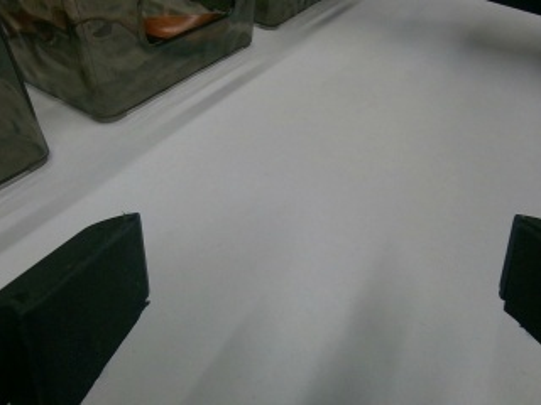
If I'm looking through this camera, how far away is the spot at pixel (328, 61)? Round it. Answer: about 29 cm
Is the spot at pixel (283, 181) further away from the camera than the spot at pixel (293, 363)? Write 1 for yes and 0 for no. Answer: 1
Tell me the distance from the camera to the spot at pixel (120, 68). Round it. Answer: about 20 cm
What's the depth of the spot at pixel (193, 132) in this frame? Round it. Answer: about 21 cm
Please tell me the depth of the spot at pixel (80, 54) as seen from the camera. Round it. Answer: about 18 cm
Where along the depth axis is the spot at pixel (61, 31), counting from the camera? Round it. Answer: about 18 cm
